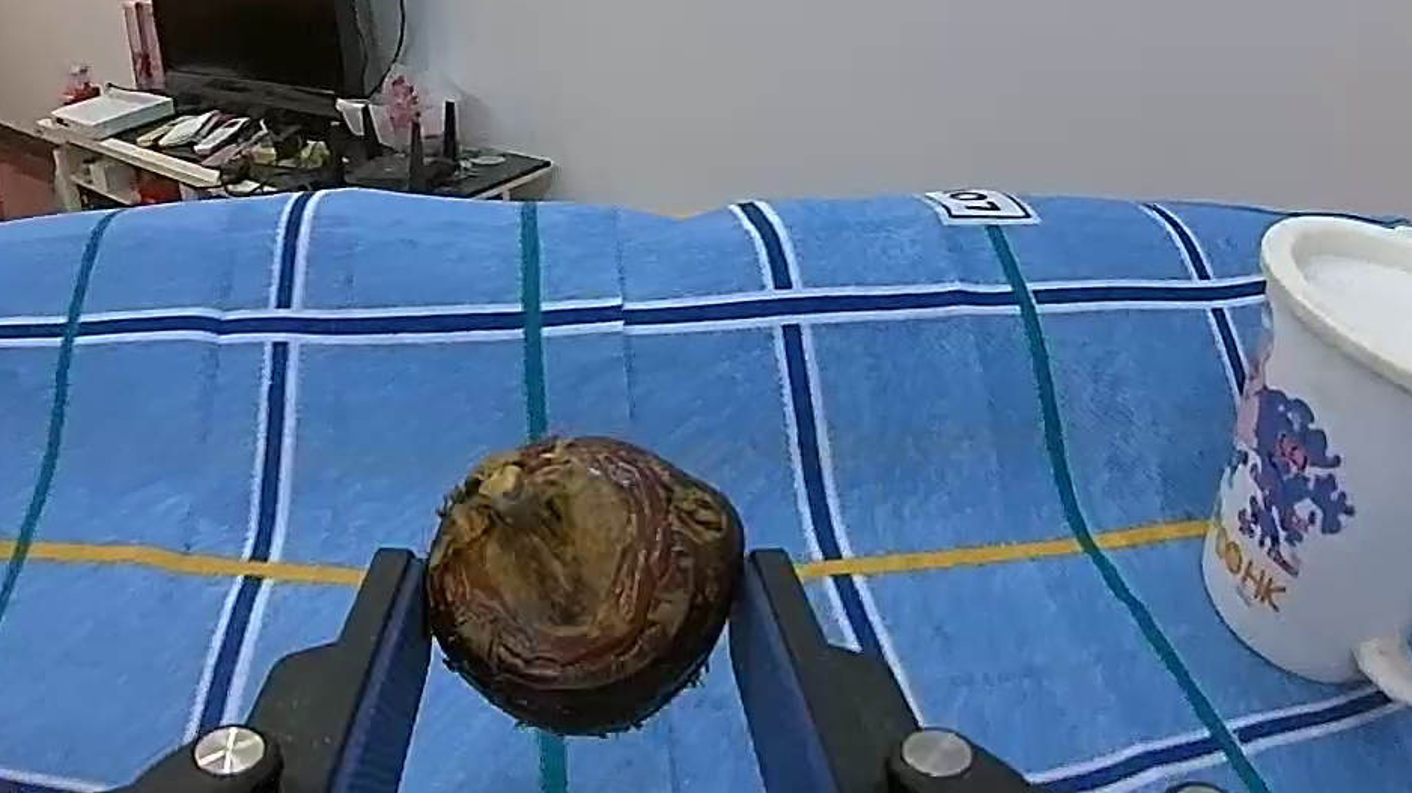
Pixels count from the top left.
<question>In terms of width, is the dark brown wrinkled fruit at <583, 566> smaller than 0.026 m?
(a) Yes
(b) No</question>
<answer>(b) No</answer>
<question>left or right: which way does the dark brown wrinkled fruit at <583, 566> go to reach the blue checked cloth at <216, 390>?
(a) left
(b) right</question>
<answer>(a) left</answer>
<question>Is the dark brown wrinkled fruit at <583, 566> closer to the camera than the white mug? Pick closer if so, farther if not.
(a) farther
(b) closer</question>
<answer>(b) closer</answer>
<question>does moving the blue checked cloth at <216, 390> to the white mug mean bringing it closer to the camera or farther from the camera?
(a) closer
(b) farther</question>
<answer>(a) closer</answer>
<question>Going by the photo, to move the white mug to where the dark brown wrinkled fruit at <583, 566> is, would you go right or left?
(a) left
(b) right</question>
<answer>(a) left</answer>
<question>To drag the blue checked cloth at <216, 390> across to the white mug, does it go up or down in the image?
(a) up
(b) down</question>
<answer>(b) down</answer>
